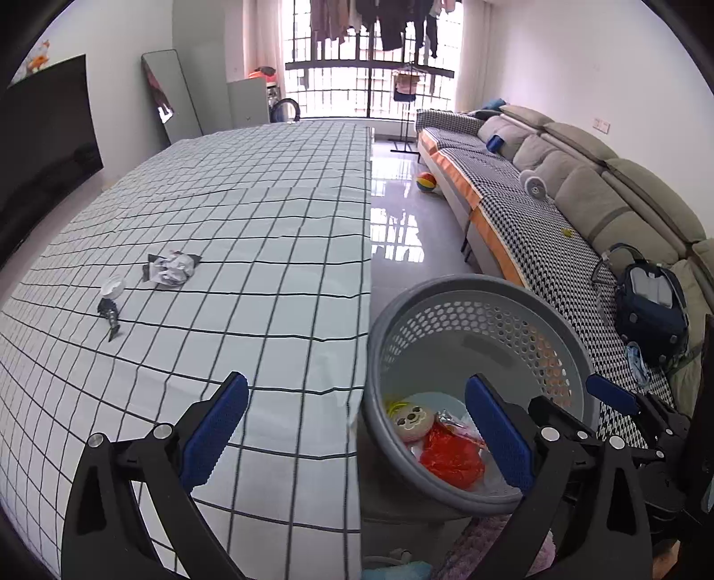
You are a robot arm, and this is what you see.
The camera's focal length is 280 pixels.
Looking at pixel (358, 133) and pixel (324, 163), the camera sits closer to pixel (324, 163).
The Euclidean distance from pixel (283, 430) to pixel (348, 416) measures 4.7 centimeters.
By my estimate, pixel (269, 231) is 32.3 centimeters from the camera.
